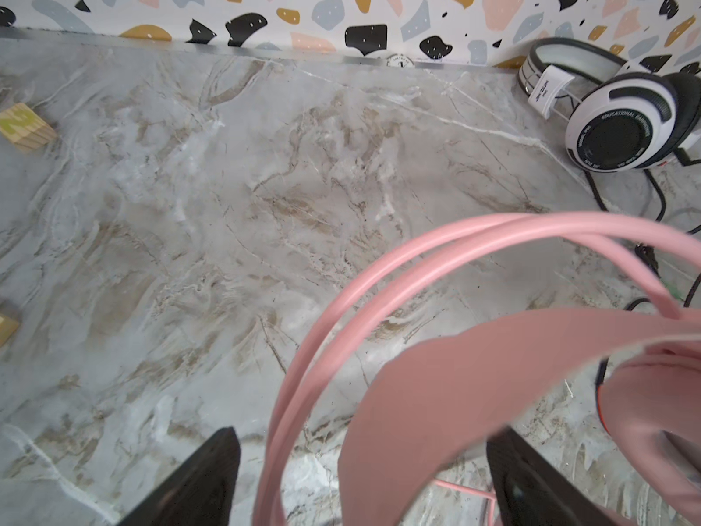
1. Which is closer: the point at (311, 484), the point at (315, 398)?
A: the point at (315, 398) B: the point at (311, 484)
A
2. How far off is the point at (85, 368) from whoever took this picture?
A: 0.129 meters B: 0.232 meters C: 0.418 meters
B
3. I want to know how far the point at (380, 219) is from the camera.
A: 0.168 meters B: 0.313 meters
B
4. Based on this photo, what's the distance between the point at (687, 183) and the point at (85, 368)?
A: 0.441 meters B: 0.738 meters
B
